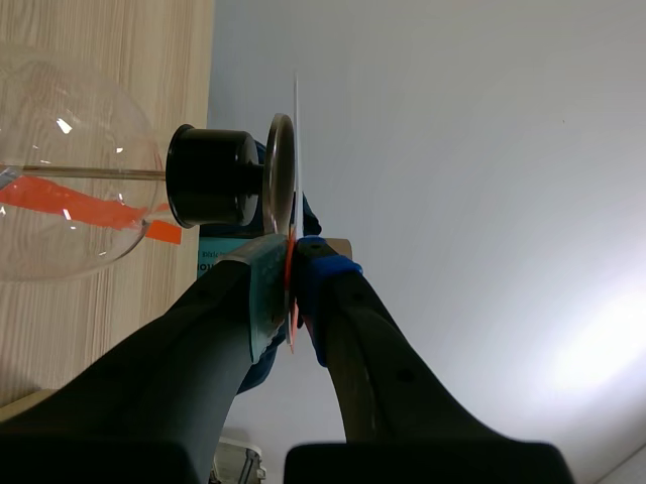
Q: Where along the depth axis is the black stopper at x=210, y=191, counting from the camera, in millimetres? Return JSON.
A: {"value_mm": 137}
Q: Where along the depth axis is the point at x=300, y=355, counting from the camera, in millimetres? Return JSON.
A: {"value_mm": 1535}
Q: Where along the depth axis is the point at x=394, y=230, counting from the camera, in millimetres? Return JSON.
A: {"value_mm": 1157}
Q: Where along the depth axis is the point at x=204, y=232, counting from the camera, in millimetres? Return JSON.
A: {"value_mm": 577}
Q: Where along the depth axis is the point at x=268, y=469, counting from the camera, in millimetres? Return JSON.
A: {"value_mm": 2234}
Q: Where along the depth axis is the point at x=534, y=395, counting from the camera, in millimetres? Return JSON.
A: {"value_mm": 1671}
